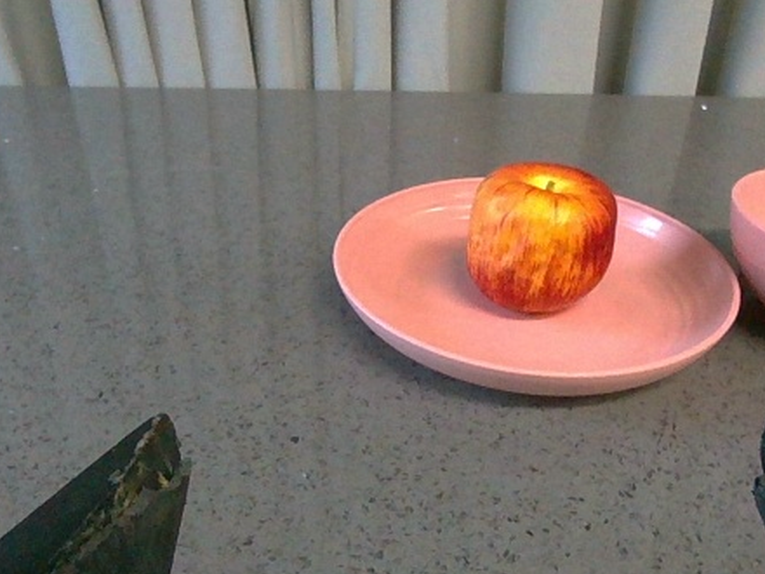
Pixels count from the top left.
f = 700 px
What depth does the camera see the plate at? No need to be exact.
13 in

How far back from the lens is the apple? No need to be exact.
12 in

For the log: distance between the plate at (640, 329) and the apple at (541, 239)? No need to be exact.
3 in

